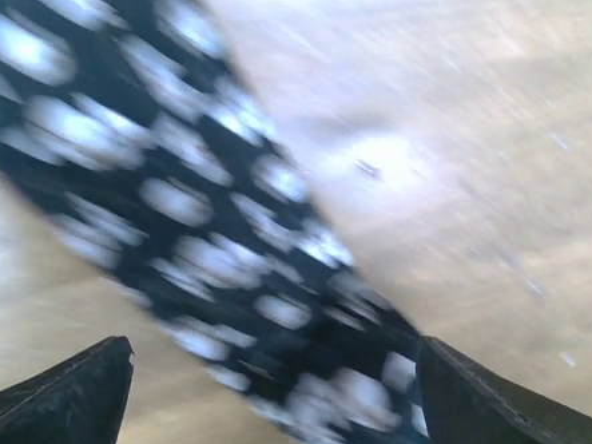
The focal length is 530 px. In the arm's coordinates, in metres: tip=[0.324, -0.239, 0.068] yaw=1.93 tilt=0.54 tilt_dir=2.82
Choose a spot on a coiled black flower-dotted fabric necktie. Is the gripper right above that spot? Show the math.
Coiled black flower-dotted fabric necktie: pixel (79, 70)
Spot straight below the gripper: (229, 283)
Error right in the image ≈ -0.038 m
Error up in the image ≈ 0.072 m
Image right, in the arm's axes = (cos(yaw), sin(yaw)) = (cos(1.93), sin(1.93)) = (-0.352, 0.936)
Image up, in the arm's axes = (-sin(yaw), cos(yaw)) = (-0.936, -0.352)
Move = error right * image right + error up * image up = -0.038 * (-0.352, 0.936) + 0.072 * (-0.936, -0.352) = (-0.054, -0.061) m
Target = tip + move = (0.324, -0.239) + (-0.054, -0.061) = (0.270, -0.300) m
Distance to move = sqrt((-0.054)^2 + (-0.061)^2) = 0.081 m
Lined up (within 0.02 m)? 0.081 >= 0.02, so no
